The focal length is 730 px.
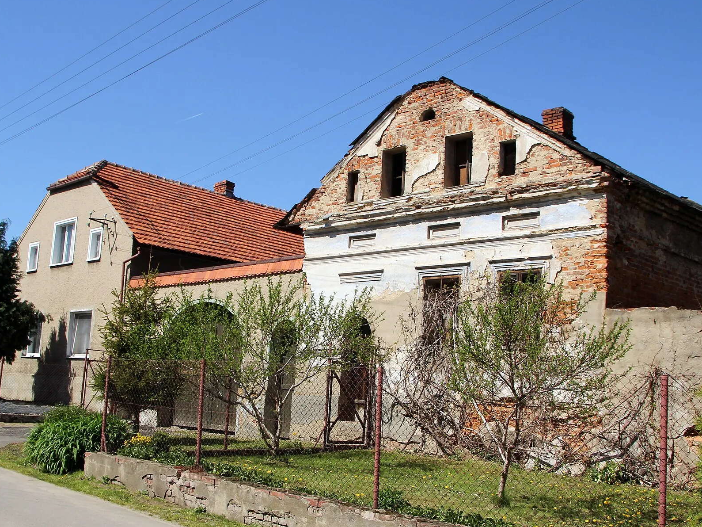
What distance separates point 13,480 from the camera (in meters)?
10.3

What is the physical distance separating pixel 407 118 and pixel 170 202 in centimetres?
1152

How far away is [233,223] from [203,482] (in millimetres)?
17124

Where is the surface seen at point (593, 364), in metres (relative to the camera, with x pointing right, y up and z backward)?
(2.68, -1.12, -8.16)

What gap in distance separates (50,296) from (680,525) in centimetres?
2134

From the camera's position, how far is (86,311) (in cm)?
2234

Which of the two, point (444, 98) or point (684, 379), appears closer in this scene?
point (684, 379)

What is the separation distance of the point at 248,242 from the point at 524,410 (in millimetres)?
15433

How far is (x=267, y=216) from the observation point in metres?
27.7

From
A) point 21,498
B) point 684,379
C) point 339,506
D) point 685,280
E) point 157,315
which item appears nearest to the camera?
point 339,506

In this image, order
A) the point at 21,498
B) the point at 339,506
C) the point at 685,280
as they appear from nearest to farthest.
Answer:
the point at 339,506
the point at 21,498
the point at 685,280

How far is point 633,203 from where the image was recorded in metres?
12.8

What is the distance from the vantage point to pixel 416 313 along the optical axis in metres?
14.3

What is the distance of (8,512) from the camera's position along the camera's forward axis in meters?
7.91

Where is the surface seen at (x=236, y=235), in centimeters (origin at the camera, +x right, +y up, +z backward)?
(-387, 95, -2464)

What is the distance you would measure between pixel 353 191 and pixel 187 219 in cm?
932

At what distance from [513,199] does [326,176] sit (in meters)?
4.78

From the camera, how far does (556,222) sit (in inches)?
502

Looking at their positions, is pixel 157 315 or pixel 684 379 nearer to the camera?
pixel 684 379

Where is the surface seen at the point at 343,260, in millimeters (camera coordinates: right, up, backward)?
(-175, 63, -15908)

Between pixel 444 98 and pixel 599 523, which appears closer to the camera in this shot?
pixel 599 523

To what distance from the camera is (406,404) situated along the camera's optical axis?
13.7 metres

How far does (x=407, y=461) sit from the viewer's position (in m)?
12.3
